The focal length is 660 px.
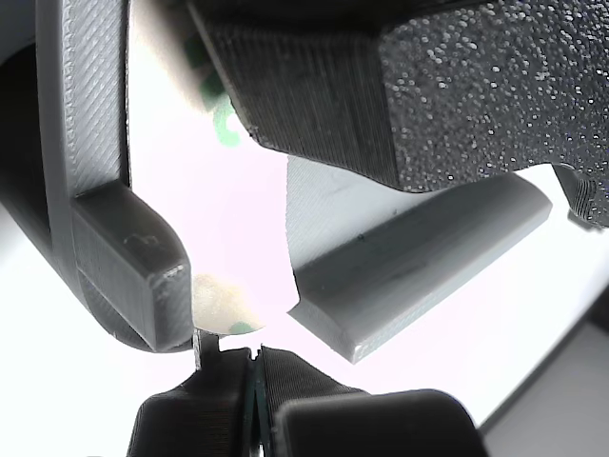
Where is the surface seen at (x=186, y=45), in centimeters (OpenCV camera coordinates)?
(-1.7, -2.7, 8.4)

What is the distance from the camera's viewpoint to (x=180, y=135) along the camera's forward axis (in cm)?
9.2

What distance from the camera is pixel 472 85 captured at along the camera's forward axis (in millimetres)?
67

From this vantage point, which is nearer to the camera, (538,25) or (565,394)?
(538,25)

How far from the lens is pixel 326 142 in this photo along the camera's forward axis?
3.14 inches

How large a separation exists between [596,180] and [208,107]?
0.192 feet

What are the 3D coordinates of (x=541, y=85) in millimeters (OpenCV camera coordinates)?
(26, -18, 69)

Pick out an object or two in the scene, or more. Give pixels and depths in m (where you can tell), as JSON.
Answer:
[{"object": "protective film", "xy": [222, 307]}, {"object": "grey fixture", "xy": [419, 285], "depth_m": 0.139}]

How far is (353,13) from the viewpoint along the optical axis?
61mm

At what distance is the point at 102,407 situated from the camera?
0.20 metres

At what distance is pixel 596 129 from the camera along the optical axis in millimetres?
78

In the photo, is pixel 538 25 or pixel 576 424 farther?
pixel 576 424

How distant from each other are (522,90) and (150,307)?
0.05 metres

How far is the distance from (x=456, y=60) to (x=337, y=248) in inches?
3.21

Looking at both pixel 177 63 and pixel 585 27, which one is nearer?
pixel 585 27

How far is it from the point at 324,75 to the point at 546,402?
86.7 cm

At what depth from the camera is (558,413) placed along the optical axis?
82.8cm

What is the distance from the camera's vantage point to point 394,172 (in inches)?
3.11
